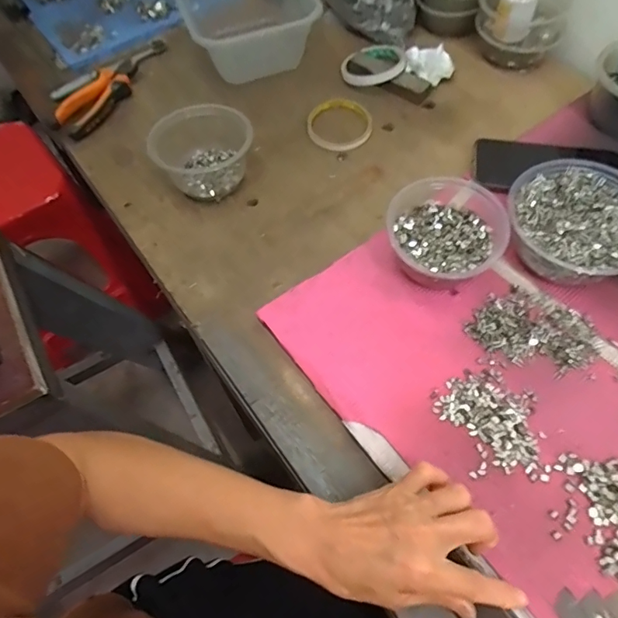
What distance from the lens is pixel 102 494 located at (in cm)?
36.7

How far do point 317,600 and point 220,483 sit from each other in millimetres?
234

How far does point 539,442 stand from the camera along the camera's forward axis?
0.412m

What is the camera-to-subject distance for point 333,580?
340 millimetres

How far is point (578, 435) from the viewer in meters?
0.413

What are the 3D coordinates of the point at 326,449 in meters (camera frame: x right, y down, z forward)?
(0.015, 0.123, 0.430)

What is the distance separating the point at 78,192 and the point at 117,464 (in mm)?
868

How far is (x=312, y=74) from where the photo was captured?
67.8cm

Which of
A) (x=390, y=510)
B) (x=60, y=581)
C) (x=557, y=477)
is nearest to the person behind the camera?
(x=390, y=510)

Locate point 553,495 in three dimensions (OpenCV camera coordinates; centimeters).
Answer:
(19.4, 14.8, 39.1)

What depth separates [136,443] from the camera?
403mm

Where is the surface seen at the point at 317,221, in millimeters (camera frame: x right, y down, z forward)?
(9, -97, 547)

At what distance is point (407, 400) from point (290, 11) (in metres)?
0.591

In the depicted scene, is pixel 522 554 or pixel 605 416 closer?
pixel 522 554

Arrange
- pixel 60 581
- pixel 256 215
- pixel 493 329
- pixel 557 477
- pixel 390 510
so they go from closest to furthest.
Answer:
pixel 390 510 < pixel 557 477 < pixel 493 329 < pixel 256 215 < pixel 60 581

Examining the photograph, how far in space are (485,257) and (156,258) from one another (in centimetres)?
33.8

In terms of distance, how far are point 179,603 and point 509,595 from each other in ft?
1.187

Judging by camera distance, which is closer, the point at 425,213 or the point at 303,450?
the point at 303,450

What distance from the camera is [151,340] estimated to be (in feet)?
3.467

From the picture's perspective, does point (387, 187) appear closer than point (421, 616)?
No

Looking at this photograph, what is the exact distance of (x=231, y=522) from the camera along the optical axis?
1.202 feet

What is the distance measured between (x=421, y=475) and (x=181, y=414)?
963 mm

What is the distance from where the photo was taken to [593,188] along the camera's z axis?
19.23 inches
